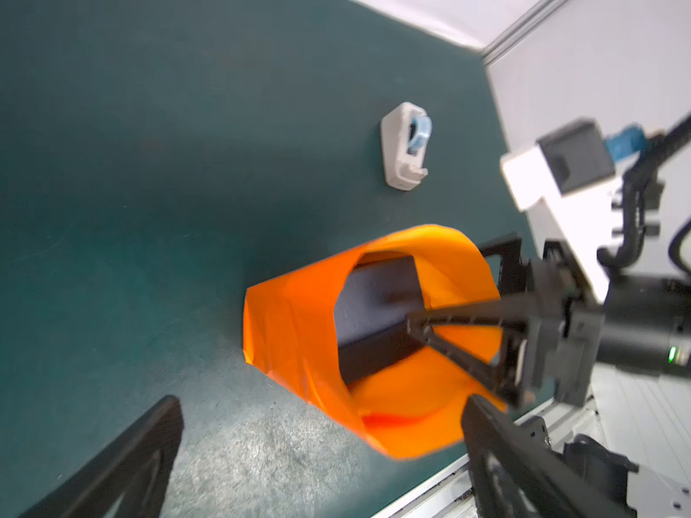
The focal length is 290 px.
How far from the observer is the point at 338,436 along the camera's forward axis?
0.340m

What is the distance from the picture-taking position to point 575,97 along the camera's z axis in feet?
2.051

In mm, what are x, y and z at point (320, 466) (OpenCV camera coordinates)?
(-29, 214, 323)

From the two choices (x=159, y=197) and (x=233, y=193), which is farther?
(x=233, y=193)

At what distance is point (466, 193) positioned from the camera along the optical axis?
0.564 m

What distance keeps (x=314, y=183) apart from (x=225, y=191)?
117 mm

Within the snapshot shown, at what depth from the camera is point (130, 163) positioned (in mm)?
272

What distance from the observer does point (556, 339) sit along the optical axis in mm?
171

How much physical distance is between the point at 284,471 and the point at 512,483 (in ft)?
0.938

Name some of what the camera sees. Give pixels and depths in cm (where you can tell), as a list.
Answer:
- paper (293, 333)
- small white-grey tape dispenser (403, 149): 44.2 cm

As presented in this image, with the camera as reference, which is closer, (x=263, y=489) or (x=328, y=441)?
(x=263, y=489)

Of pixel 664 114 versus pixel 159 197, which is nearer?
pixel 159 197

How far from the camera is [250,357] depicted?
290 mm

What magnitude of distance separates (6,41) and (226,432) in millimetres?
397

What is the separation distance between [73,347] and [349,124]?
0.408 meters

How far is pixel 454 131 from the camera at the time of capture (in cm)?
58.4

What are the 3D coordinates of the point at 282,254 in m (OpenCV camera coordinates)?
(-0.077, -0.006, 0.342)

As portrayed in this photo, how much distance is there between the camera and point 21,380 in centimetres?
20.9
